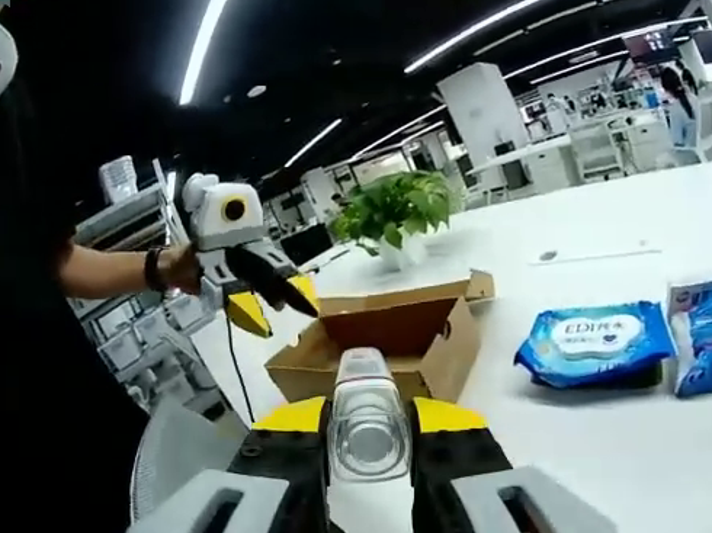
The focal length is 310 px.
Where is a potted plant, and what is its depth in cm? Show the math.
Position in the image: (385, 217)
Opposite edges: (361, 188), (425, 231)
Span in pixels = √((425 - 361)² + (231 - 188)²) = 77 px
Physical span ≈ 21.8 cm
Depth = focal length × physical span / span in pixels = 310 × 21.8 / 77 = 87.8 cm
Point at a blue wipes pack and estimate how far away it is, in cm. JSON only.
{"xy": [576, 347], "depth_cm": 26.3}
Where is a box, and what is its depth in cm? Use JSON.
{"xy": [423, 330], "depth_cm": 45.9}
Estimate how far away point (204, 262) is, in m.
0.278
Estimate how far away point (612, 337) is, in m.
0.242
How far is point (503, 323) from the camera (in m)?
0.445
